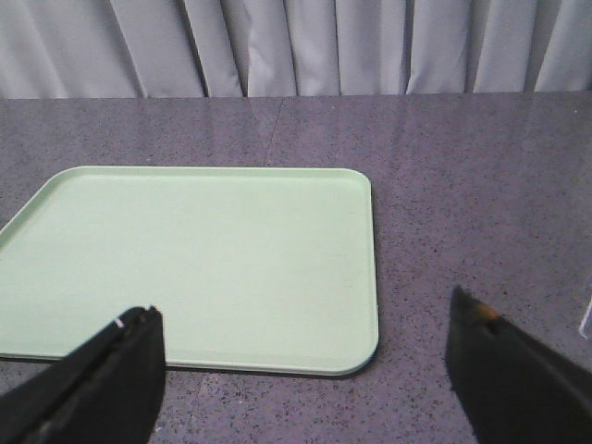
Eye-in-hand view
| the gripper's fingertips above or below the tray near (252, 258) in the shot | Below |
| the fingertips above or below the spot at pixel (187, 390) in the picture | Above |
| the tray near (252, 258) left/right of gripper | Left |
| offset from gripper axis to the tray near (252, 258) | Left 4 cm / down 12 cm |
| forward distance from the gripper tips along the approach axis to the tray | 29 cm |
